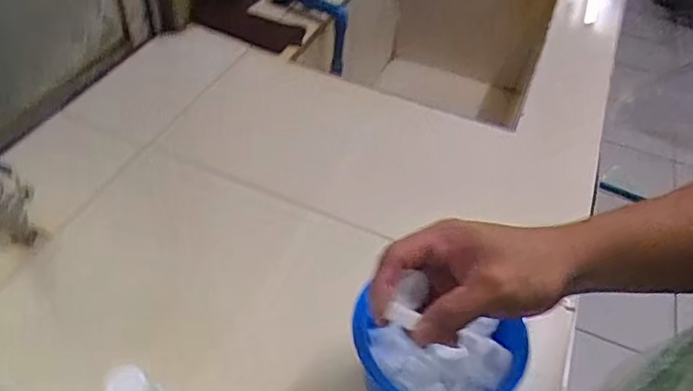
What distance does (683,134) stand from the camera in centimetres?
181.2

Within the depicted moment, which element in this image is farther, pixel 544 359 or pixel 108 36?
pixel 108 36

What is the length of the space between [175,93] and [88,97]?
5.08 inches

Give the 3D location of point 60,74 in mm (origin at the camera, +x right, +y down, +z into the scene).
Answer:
(-418, -176, 772)

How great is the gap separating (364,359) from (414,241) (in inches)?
5.21

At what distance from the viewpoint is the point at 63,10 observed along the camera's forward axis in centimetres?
75.3

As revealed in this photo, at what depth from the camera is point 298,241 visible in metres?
0.69

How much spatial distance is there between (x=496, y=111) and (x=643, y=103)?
0.78 m

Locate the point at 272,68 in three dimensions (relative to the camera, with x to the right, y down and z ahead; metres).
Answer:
(-0.123, -0.211, 0.898)

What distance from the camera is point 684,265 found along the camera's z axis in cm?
39.3

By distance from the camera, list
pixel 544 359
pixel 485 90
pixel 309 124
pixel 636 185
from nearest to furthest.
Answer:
pixel 544 359 → pixel 309 124 → pixel 485 90 → pixel 636 185

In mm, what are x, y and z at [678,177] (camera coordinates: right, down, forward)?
(1050, -57, 1776)

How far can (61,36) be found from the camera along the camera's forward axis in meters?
0.73

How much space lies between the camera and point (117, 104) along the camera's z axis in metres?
0.83

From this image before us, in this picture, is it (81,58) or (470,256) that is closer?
(470,256)

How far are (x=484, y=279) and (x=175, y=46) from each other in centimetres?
66.7

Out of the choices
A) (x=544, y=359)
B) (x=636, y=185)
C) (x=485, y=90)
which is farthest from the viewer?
(x=636, y=185)

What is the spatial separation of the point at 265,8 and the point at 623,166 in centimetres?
132.7

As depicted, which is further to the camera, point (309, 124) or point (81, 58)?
point (309, 124)

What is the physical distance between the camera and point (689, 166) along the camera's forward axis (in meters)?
1.77

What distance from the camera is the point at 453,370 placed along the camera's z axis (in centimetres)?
47.3

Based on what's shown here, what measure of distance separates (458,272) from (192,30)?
681mm

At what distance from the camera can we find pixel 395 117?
3.272 feet
